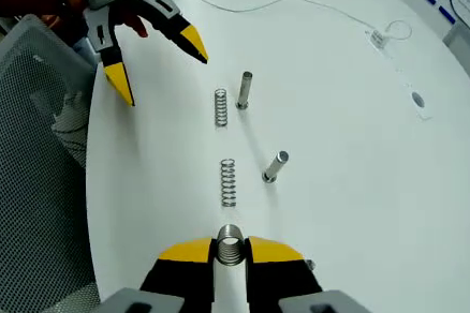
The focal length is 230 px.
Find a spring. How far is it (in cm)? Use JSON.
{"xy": [229, 185], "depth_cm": 24.5}
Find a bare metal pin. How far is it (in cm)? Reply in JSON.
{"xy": [281, 159], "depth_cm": 20.4}
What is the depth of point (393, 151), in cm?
28.5
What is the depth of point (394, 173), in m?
0.267
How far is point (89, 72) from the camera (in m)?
0.311
